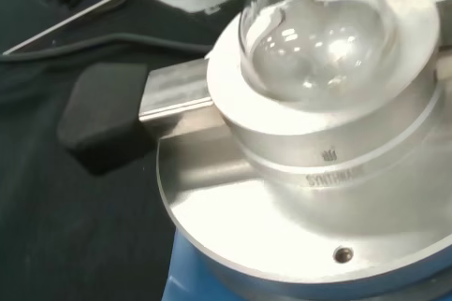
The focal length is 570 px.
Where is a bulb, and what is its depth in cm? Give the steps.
Location: (317, 23)
Endpoints: (240, 33), (394, 33)
Apparent size = 394 - 240 = 154 px
Actual size ≈ 5.1 cm
Depth = focal length · actual size / apparent size = 570 · 5.1 / 154 = 18.9 cm
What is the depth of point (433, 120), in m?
0.18
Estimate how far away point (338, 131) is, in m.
0.17
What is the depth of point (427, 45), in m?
0.17
